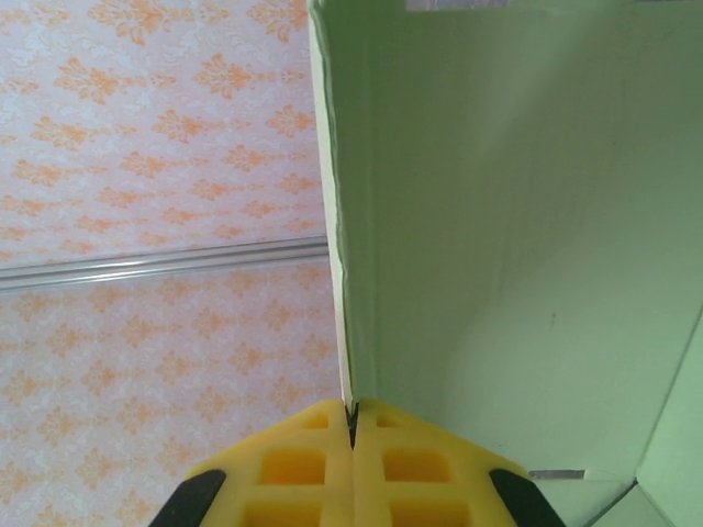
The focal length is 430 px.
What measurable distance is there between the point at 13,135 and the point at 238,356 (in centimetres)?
45.7

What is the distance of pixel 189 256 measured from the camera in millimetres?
789

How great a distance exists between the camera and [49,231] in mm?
648

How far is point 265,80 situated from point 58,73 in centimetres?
18.4

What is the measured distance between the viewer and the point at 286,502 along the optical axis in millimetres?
58

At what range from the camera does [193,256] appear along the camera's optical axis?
2.592ft

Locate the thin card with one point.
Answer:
(505,220)

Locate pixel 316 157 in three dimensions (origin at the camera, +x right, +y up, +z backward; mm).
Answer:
(-52, 136, -570)

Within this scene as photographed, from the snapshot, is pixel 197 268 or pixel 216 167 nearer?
pixel 216 167

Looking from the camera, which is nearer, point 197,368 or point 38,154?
point 38,154

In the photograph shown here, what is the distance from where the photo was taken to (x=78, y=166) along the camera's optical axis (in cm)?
51.6

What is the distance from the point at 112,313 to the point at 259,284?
26.4cm

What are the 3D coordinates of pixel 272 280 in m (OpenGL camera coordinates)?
(-0.157, -0.039, -0.812)

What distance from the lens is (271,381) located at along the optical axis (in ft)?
2.449

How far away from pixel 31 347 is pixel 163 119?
1.760ft

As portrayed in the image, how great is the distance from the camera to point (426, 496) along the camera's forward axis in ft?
0.190

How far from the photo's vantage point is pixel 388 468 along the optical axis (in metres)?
0.069
